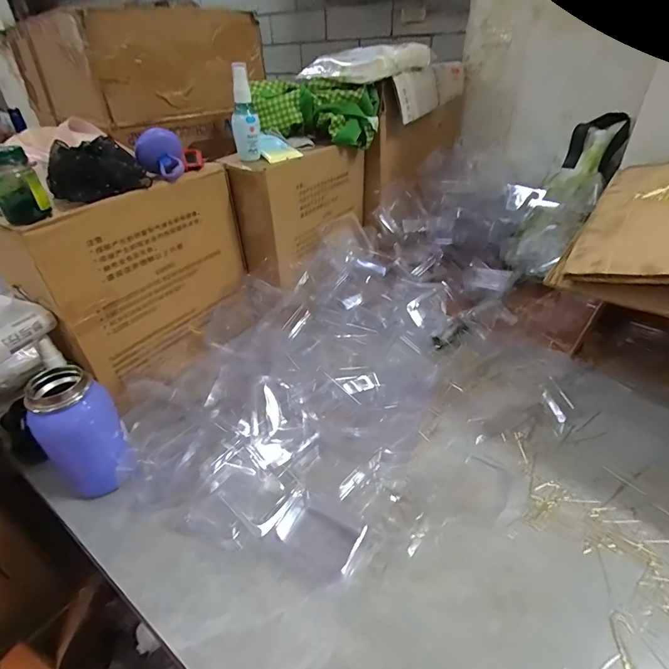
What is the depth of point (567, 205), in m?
0.71
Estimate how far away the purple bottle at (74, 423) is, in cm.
41.9
